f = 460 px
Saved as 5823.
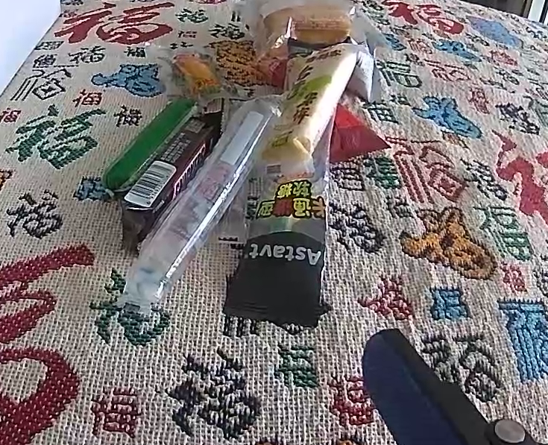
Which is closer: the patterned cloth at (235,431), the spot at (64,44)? the patterned cloth at (235,431)
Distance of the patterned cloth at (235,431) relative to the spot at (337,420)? 4.2 cm
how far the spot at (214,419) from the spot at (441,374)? 10.5 cm
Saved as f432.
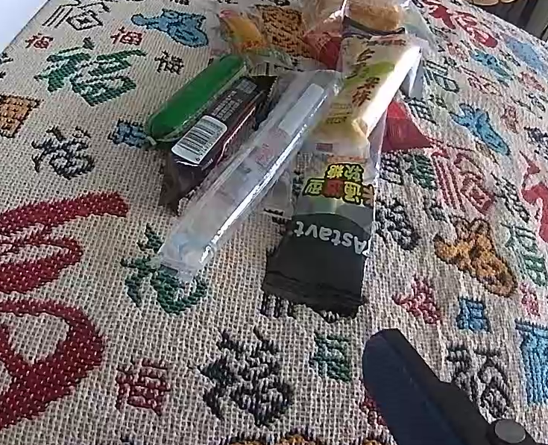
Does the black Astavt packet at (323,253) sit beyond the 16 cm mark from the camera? yes
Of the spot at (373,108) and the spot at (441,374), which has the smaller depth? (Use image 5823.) the spot at (441,374)
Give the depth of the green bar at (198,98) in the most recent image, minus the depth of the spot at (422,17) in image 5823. -31.3 cm
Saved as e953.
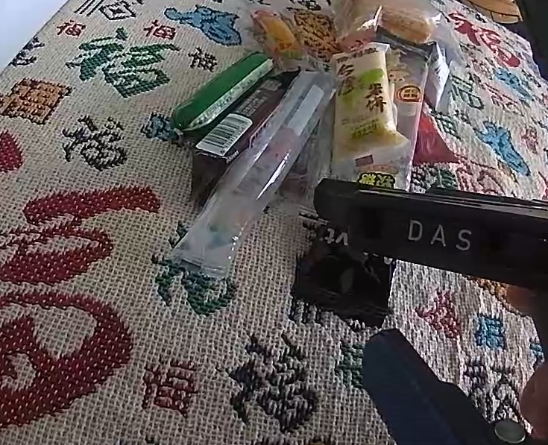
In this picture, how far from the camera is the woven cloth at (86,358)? 14.8 cm
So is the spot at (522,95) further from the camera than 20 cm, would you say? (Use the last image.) yes
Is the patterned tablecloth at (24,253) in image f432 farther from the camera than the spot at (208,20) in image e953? no
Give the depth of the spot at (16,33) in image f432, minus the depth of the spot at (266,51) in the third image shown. -5.9 cm
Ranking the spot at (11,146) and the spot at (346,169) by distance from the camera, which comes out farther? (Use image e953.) the spot at (346,169)
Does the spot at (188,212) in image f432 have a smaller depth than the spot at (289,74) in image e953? yes
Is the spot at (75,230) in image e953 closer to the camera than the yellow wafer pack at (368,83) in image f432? yes
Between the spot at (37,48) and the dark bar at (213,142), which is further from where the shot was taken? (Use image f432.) the spot at (37,48)
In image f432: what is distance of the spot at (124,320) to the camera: 16.7 cm
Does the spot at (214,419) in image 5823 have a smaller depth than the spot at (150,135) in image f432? yes
